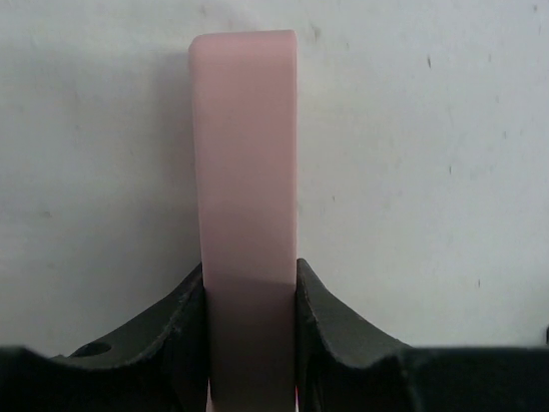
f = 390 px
| the spot at pixel column 137, row 344 depth estimate | 8 centimetres |
| depth order the spot at pixel column 446, row 96 vs the spot at pixel column 91, row 125 - farther | the spot at pixel column 446, row 96 |
| camera-to-spot at pixel column 128, row 411 distance | 5 centimetres |
| the spot at pixel column 128, row 411 to the spot at pixel column 310, row 53 dist | 13 centimetres |
| 3D distance between the spot at pixel column 127, row 28 and the spot at pixel column 51, row 176 | 5 centimetres |
